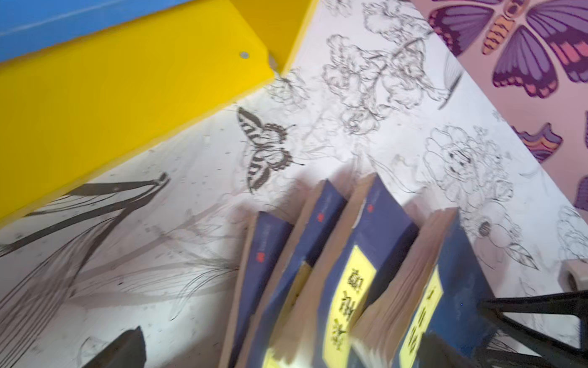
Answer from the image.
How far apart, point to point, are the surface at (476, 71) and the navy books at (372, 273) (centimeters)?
About 44.1cm
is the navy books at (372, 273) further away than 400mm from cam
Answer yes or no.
No
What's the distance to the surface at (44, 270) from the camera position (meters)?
About 0.202m
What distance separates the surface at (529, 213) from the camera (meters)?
About 0.391m
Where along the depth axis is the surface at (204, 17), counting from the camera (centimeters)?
About 31.2cm
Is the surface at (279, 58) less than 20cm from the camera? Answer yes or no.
No
